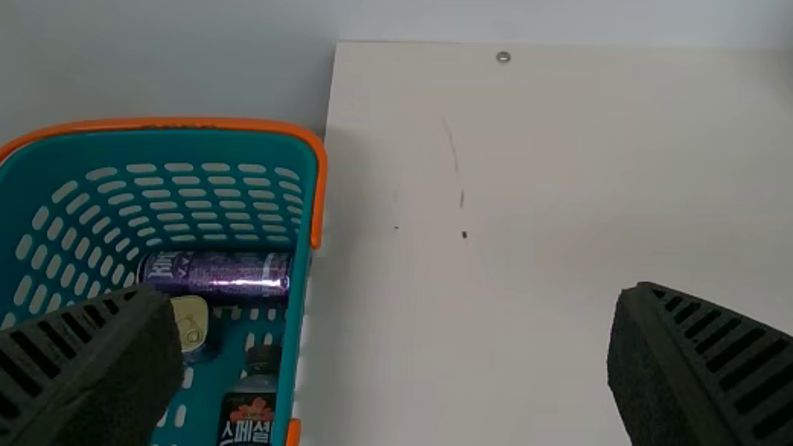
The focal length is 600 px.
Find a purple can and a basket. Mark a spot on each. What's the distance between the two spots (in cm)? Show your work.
Purple can: at (218, 276), depth ≈ 57.7 cm
Basket: at (63, 212), depth ≈ 52.4 cm
Offset across the image ≈ 13.4 cm
Depth offset = 57.7 - 52.4 = 5.3 cm
Distance = sqrt(offset across the image^2 + depth offset^2) = sqrt(13.4^2 + 5.3^2) = 14.4 cm
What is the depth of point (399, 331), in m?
0.462
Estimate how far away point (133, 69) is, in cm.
63.4
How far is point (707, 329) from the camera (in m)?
0.098
